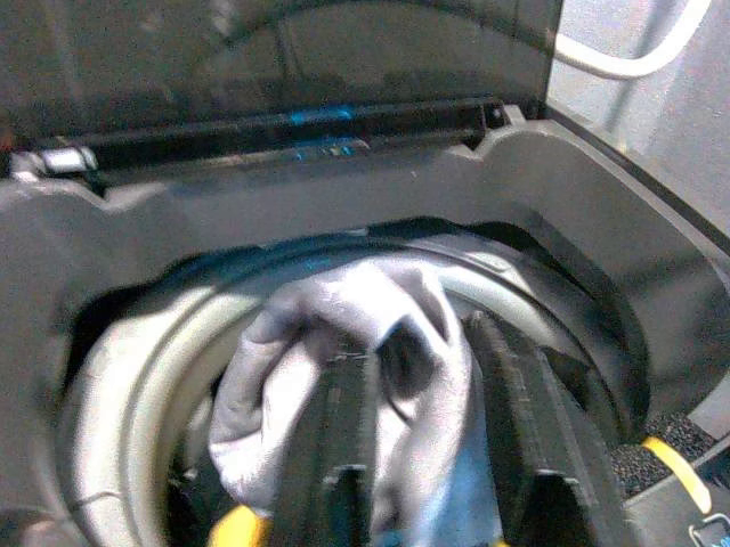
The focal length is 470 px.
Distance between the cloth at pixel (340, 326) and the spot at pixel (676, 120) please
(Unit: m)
I get 0.798 meters.
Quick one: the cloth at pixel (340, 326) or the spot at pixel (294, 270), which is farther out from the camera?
The spot at pixel (294, 270) is more distant.
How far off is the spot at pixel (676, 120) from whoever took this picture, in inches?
It's roughly 27.5 inches from the lens.
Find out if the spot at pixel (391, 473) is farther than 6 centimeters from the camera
Yes.
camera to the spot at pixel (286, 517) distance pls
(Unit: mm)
That's 65 millimeters.
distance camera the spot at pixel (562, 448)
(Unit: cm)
Looks like 7.0 centimeters.
